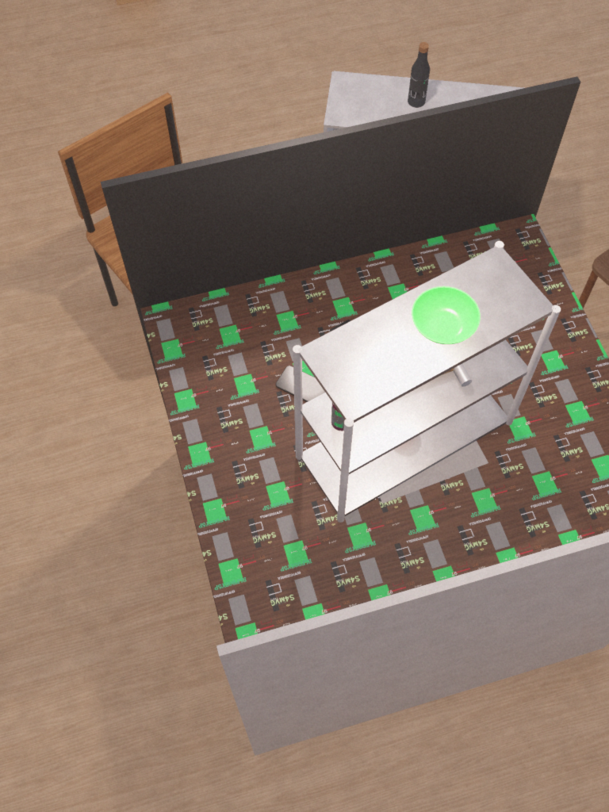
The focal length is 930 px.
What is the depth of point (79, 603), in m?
3.131
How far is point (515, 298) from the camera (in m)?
1.942
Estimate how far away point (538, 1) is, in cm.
452.2
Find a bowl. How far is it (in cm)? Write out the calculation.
Location: (446, 315)
Edges: (411, 315), (480, 315)
Size in pixels = 480 − 411 = 69 px
Physical size ≈ 13.7 cm
Depth = focal length × physical size / size in pixels = 930 × 13.7 / 69 = 184.7 cm
